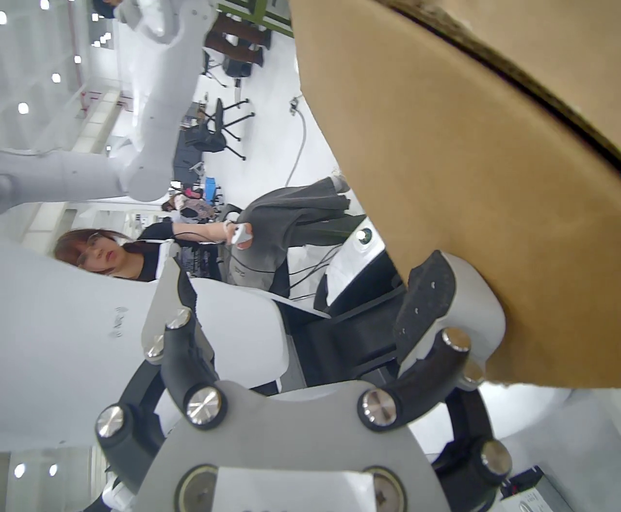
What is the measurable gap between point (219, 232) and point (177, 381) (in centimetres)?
89.7

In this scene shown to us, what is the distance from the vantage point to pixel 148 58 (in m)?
0.350

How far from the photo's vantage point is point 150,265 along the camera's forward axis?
0.849m

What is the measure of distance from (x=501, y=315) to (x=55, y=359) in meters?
0.365

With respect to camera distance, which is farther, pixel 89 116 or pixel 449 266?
pixel 89 116

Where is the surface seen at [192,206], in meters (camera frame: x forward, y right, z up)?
(3.763, -1.821, 0.649)

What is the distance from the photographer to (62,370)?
0.715ft

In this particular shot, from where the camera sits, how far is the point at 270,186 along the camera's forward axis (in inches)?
88.98

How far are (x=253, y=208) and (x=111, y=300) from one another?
1.701 ft

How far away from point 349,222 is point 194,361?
2.860 feet

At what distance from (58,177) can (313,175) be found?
1.375m

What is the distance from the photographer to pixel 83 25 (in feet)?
12.525

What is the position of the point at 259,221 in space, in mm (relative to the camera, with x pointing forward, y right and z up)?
(776, -147, 82)

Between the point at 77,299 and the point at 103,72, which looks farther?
the point at 103,72

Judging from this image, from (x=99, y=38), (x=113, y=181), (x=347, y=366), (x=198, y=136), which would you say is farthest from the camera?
(x=99, y=38)

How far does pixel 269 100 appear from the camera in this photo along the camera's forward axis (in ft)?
7.653

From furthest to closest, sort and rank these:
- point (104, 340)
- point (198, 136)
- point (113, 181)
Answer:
point (198, 136), point (113, 181), point (104, 340)

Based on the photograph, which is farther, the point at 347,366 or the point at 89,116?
the point at 89,116

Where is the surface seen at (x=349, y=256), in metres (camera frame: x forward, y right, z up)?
(0.734, 0.143, -0.033)

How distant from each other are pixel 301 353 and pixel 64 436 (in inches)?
18.90

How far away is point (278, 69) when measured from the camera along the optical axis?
2.131 metres

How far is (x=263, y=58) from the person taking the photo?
248.3 cm

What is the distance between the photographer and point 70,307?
247 millimetres
